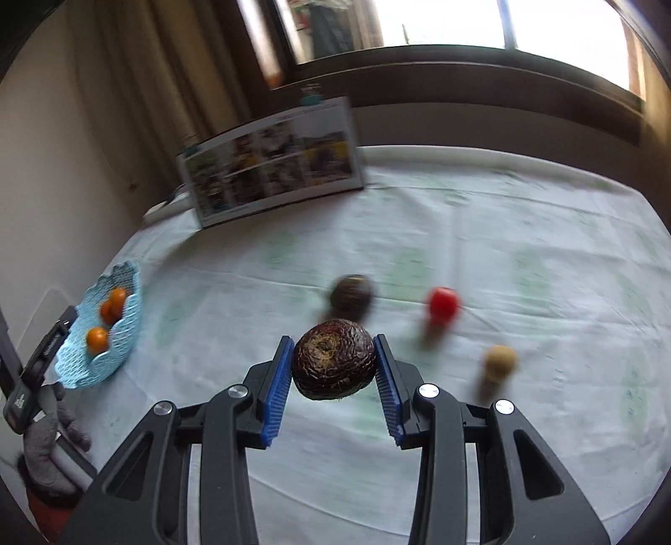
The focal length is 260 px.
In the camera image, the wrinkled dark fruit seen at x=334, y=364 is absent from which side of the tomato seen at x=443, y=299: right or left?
Right
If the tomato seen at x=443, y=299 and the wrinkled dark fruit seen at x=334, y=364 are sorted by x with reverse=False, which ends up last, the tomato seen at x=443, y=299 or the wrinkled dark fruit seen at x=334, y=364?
The tomato
